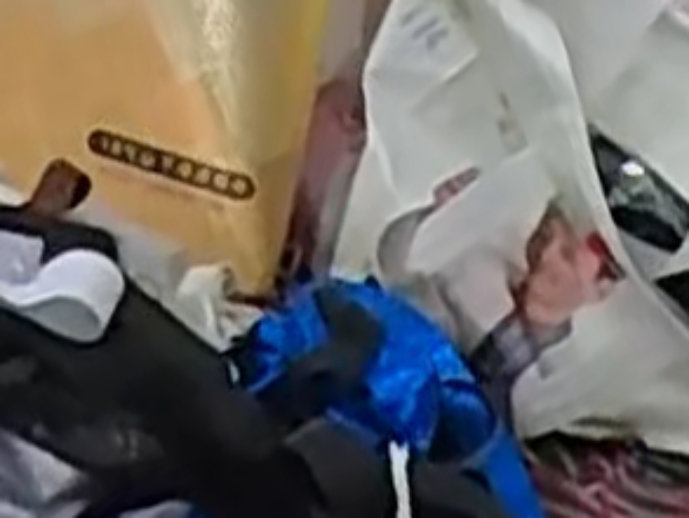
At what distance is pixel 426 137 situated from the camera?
2.994ft

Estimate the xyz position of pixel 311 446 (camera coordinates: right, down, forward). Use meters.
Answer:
(-0.012, 0.066, 0.638)

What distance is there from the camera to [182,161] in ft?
3.141

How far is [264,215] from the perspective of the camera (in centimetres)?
100.0

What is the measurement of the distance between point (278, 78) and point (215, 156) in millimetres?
55

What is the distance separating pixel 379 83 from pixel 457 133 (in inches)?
1.85

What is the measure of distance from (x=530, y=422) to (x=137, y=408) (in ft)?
0.882

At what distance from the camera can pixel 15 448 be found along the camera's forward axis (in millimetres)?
606

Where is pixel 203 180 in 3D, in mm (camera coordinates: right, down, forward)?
(-76, -43, 966)

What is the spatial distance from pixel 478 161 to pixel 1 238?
1.083 feet

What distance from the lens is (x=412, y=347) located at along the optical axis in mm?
764

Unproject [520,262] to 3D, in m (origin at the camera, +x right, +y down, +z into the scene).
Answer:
(0.087, 0.002, 0.883)

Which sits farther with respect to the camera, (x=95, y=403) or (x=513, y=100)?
(x=513, y=100)

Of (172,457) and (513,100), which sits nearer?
(172,457)

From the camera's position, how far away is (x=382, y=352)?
764mm

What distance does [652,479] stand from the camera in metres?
0.856

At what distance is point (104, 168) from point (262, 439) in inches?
13.54

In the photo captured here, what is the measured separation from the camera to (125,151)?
0.954m

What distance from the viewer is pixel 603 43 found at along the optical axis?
891mm
